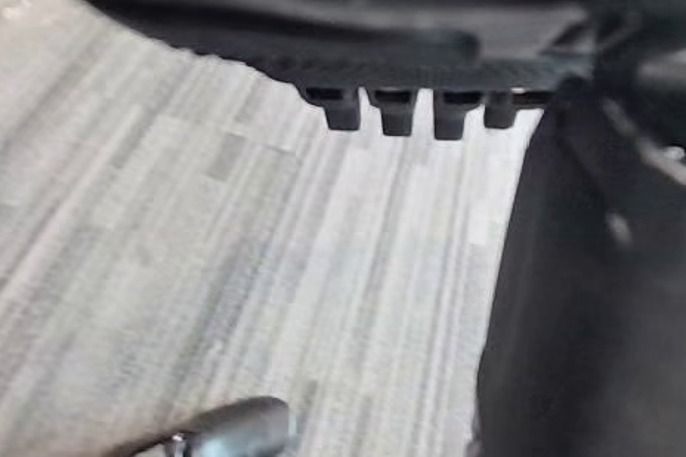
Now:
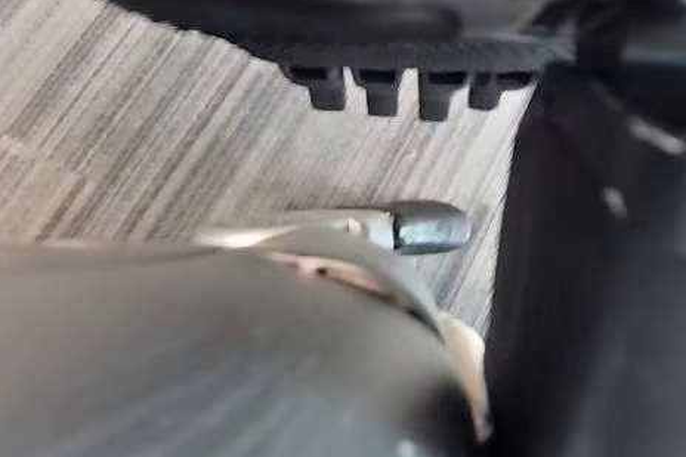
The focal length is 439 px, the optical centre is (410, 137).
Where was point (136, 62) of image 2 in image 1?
out of view
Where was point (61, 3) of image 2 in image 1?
out of view
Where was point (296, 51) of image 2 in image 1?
on the gripper
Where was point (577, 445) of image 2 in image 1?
out of view
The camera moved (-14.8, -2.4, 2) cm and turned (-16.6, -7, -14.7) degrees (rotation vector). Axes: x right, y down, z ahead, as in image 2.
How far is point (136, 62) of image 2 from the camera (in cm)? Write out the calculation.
Same point in image 1: out of view, so can't triangulate
Depth ~ 55.7 cm
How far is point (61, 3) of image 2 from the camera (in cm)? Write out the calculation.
Same point in image 1: out of view, so can't triangulate
Depth ~ 54.8 cm
